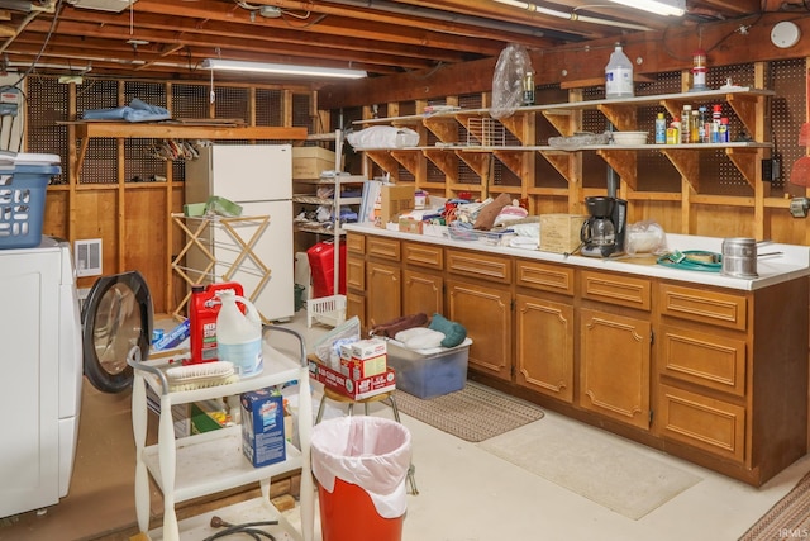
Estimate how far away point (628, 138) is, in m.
4.01
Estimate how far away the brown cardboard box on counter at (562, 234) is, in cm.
402.7
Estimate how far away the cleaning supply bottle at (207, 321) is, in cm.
259.8
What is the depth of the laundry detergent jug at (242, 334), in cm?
240.6
